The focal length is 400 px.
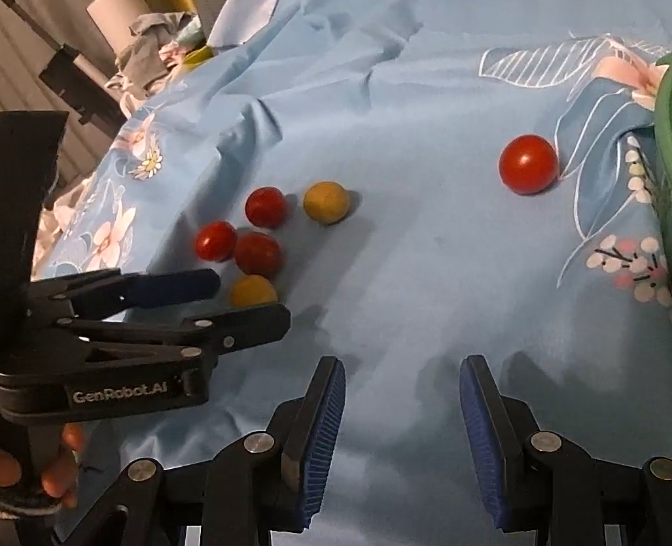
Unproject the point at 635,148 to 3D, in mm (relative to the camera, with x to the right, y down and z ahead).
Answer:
(134, -58, 140)

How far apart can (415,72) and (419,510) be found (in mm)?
267

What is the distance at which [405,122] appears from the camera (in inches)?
10.50

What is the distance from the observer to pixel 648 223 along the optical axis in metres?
0.119

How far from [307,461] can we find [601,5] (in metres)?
0.443

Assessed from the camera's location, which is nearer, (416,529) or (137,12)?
(416,529)

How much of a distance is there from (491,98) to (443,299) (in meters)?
0.149

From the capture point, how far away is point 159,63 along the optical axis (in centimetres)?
65.8

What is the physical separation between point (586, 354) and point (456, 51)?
0.755 ft

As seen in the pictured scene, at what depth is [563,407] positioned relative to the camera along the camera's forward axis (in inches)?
4.55

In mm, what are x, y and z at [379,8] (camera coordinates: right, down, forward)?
(41, -321, 413)

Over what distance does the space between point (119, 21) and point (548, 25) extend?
1.146 m

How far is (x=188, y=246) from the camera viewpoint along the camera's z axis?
0.268 metres

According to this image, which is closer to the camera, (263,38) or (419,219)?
(419,219)

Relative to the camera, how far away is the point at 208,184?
28.4cm

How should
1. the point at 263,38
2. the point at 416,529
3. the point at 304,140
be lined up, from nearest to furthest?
1. the point at 416,529
2. the point at 304,140
3. the point at 263,38

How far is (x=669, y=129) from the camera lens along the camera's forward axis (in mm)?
90

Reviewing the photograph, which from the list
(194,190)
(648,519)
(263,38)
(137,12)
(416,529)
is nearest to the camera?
(648,519)

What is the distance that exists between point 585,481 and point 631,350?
71mm

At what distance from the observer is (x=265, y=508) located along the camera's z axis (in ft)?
0.222

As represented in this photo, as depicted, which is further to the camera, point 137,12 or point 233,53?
point 137,12

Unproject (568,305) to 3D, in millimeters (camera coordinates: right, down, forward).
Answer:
(90, 13, 137)

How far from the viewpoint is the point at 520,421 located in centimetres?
8.2
